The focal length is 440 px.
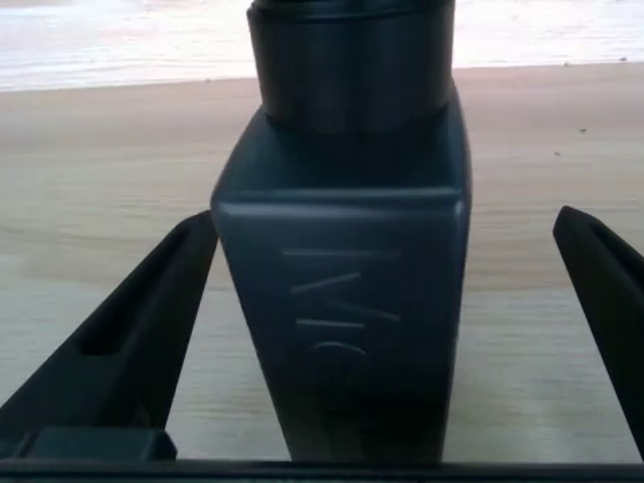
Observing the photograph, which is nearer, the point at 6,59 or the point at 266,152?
the point at 266,152

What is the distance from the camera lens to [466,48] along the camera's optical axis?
379 mm

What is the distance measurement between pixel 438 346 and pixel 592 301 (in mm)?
57

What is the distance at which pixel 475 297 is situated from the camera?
177 mm

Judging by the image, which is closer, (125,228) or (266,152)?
(266,152)

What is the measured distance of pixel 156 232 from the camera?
0.24 meters

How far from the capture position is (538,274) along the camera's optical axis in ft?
0.59

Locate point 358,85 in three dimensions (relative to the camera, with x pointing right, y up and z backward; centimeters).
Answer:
(0.5, 2.2, -6.3)

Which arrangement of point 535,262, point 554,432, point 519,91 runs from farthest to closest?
1. point 519,91
2. point 535,262
3. point 554,432

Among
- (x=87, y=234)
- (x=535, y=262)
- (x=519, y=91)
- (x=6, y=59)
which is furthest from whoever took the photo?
(x=6, y=59)

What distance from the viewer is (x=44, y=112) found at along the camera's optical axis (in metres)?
0.42

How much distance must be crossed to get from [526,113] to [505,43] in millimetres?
105

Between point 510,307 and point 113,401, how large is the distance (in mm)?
145

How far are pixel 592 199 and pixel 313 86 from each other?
20.9 centimetres

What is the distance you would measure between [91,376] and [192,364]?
3.98 inches

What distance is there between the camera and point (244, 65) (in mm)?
418

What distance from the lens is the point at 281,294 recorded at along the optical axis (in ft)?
0.21

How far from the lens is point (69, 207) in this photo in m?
0.28

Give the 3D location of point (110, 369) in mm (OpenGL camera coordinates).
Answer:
(-33, -20, -74)

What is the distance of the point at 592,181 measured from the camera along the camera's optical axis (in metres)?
0.23

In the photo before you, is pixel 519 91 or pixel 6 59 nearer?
pixel 519 91

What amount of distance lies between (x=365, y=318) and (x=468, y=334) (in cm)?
11.2

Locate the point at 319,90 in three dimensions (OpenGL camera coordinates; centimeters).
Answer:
(0.0, 2.2, -6.4)
